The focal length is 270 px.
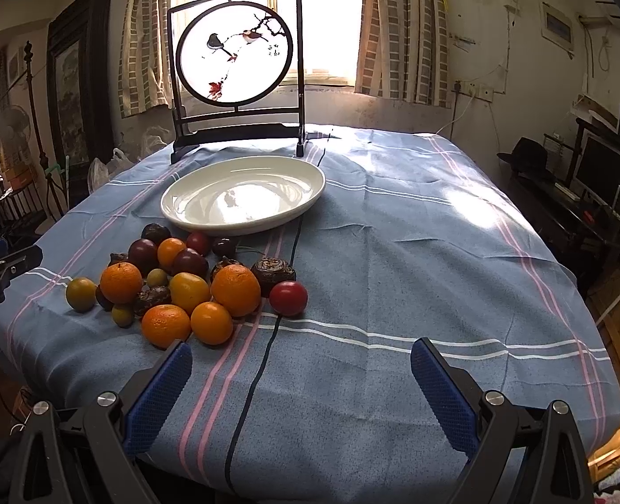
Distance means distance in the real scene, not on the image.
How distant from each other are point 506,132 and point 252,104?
1341 mm

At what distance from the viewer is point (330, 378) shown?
0.178 meters

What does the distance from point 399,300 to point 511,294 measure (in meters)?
0.133

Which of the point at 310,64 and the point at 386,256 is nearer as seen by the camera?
the point at 386,256

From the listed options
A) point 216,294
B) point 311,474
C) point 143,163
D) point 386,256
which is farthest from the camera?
point 143,163

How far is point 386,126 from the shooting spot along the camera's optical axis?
1.214 m

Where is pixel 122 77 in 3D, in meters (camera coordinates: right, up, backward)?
(-0.934, 0.900, -0.916)

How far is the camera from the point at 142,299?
21.2 cm

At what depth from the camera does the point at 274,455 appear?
130 millimetres

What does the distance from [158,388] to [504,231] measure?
440 millimetres

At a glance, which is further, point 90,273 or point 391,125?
point 391,125

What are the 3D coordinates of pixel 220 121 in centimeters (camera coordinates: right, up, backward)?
(-47.6, 71.0, -130.1)

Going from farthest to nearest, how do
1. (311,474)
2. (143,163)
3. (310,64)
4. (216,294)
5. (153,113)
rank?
(153,113)
(310,64)
(143,163)
(216,294)
(311,474)

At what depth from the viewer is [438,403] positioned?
80 millimetres

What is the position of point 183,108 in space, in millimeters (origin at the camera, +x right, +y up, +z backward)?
(-359, 419, -646)

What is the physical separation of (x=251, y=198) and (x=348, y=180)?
0.183 metres

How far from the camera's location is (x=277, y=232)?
13.55 inches

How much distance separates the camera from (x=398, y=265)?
28.3 cm

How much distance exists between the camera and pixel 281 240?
33.0 centimetres

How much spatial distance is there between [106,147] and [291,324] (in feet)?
5.976

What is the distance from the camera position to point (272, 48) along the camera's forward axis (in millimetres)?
530

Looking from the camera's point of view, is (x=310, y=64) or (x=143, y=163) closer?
(x=143, y=163)

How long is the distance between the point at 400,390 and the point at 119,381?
0.699ft
